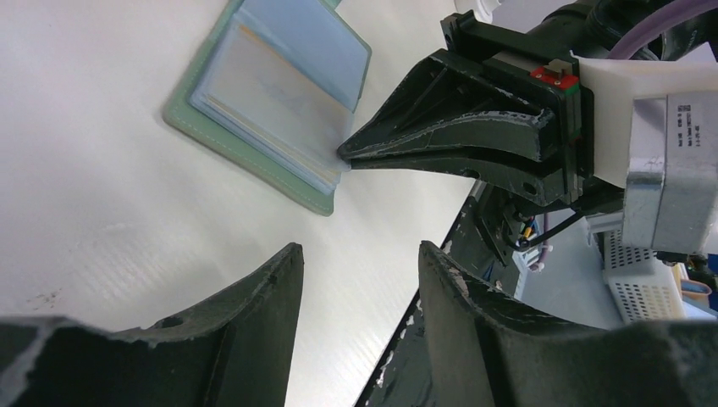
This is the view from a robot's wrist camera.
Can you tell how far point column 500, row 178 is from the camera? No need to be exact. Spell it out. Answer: nineteen centimetres
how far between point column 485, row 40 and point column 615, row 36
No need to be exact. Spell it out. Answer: six centimetres
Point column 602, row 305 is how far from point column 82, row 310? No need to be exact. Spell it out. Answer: seventy-five centimetres
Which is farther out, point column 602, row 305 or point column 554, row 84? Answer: point column 602, row 305
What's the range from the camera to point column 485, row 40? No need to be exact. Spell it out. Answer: eighteen centimetres
